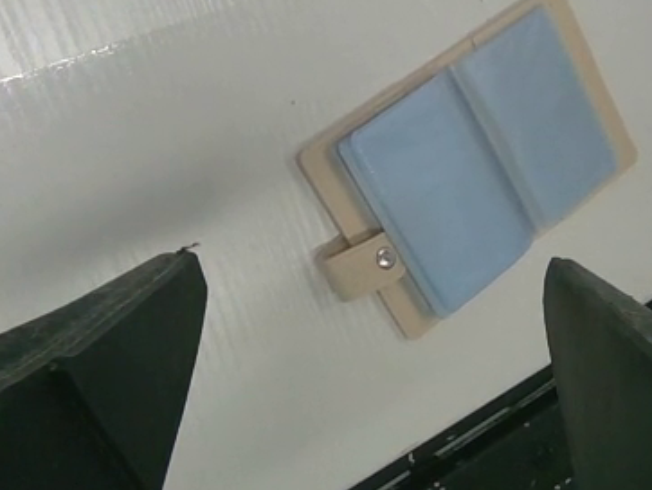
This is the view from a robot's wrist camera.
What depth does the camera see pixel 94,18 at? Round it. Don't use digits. Twenty-seven centimetres.
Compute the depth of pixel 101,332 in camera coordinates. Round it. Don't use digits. Ten centimetres.
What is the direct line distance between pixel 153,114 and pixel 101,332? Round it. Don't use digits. Nineteen centimetres.
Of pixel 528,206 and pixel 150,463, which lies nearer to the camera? Pixel 150,463.
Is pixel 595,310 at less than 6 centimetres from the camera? No.
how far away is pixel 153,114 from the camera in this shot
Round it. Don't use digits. Twenty-eight centimetres.
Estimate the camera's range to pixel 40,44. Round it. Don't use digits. Twenty-six centimetres.
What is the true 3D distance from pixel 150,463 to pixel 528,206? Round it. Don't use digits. Twenty-five centimetres.
